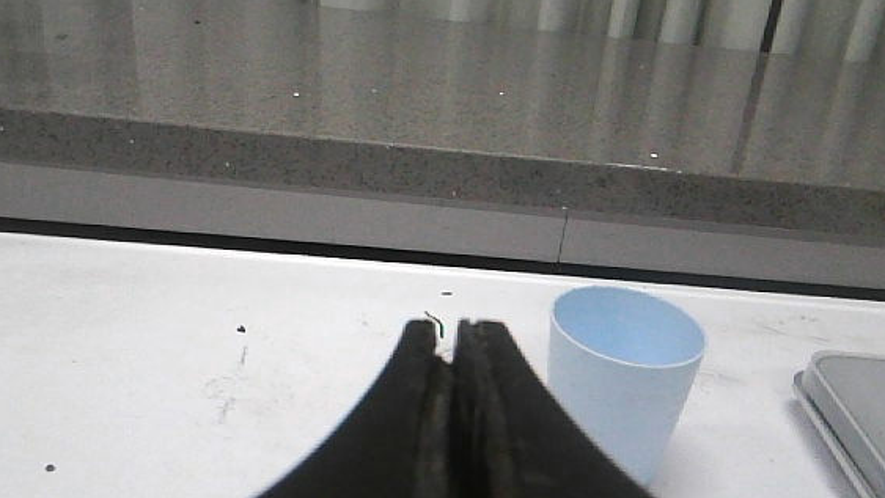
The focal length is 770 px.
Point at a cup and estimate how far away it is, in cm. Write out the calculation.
Position in the image: (623, 379)
Opposite edges: (549, 349), (683, 403)
Apparent span = √((683 − 549)² + (403 − 349)²) = 144 px
True span ≈ 6.7 cm
Distance from the camera = focal length × true span / apparent span = 770 × 6.7 / 144 = 35.8 cm
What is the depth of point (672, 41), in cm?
117.7
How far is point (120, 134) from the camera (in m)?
0.56
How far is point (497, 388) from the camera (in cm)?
9.8
